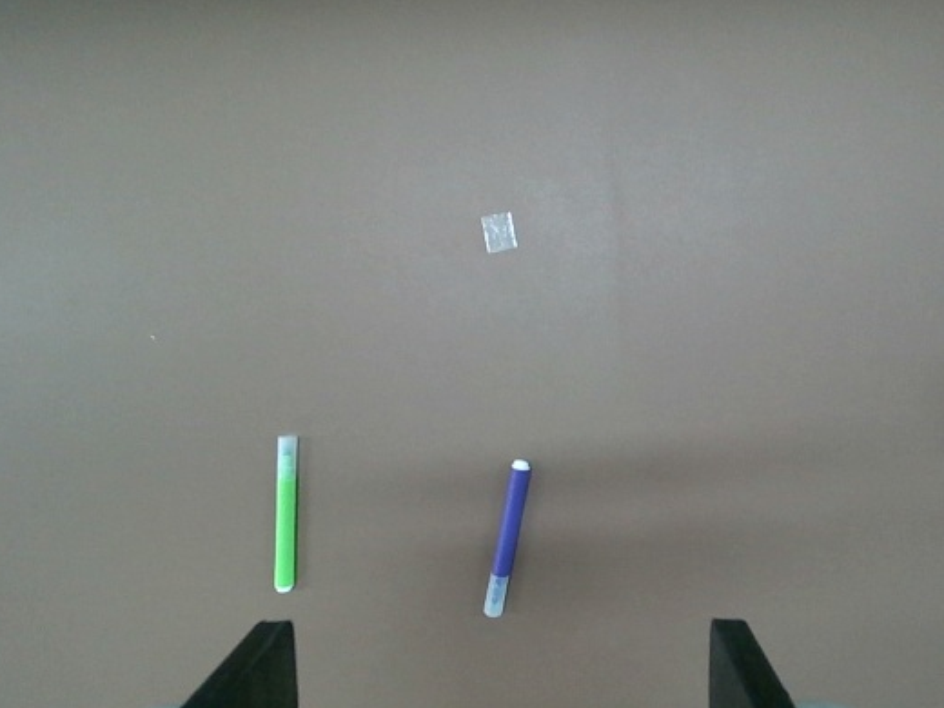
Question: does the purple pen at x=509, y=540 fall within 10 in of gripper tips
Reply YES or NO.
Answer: NO.

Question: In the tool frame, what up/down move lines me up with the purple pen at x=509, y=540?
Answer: 4.4 in down.

